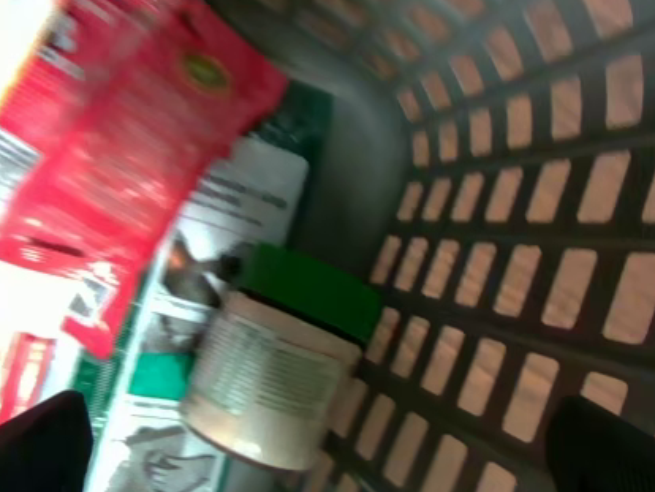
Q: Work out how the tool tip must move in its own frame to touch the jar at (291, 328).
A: 0.9cm left, 5.3cm down and 10.1cm forward
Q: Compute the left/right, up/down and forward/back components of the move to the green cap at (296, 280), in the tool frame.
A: 0.7cm left, 3.9cm down and 11.7cm forward
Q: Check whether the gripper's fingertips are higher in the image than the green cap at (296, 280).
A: nope
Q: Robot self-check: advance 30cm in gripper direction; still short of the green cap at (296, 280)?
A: nope
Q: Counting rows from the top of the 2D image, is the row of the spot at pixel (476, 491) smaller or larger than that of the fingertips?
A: larger
